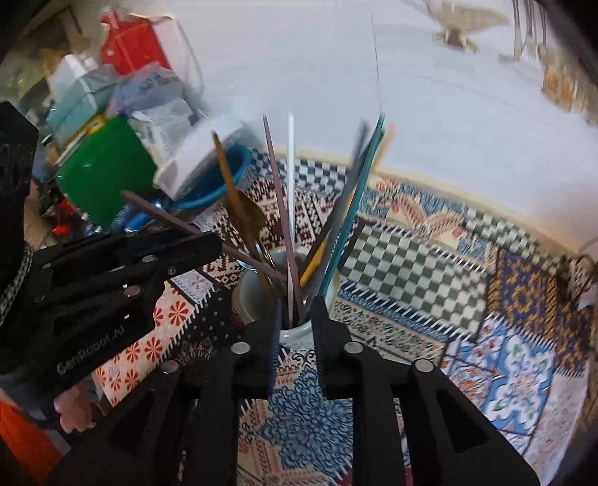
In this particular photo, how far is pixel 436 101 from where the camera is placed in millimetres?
200

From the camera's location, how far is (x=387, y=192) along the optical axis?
0.32 meters

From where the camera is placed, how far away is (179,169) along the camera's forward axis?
29.4cm

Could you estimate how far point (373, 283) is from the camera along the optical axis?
0.901ft

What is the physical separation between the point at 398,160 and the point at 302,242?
19.4 centimetres

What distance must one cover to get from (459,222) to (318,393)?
0.954 feet

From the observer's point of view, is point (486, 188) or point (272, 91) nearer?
point (486, 188)

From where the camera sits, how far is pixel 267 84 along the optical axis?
306 millimetres

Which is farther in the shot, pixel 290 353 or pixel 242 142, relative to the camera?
pixel 242 142

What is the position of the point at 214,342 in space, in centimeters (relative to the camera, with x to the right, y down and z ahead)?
(-10.2, 12.5, 27.5)

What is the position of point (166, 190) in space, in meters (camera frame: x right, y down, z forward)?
(-0.204, -0.092, 0.325)

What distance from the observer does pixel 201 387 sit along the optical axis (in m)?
0.06

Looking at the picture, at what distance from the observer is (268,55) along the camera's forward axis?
0.26 meters

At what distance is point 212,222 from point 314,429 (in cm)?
36.3

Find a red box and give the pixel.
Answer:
(135, 45)

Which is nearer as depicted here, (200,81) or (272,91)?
(272,91)

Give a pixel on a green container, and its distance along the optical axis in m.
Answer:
[105, 168], 0.303 m

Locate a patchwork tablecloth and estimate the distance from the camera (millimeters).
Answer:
(430, 269), 259 millimeters

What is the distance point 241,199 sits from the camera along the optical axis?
7.61 inches

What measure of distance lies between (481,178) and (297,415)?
0.39m
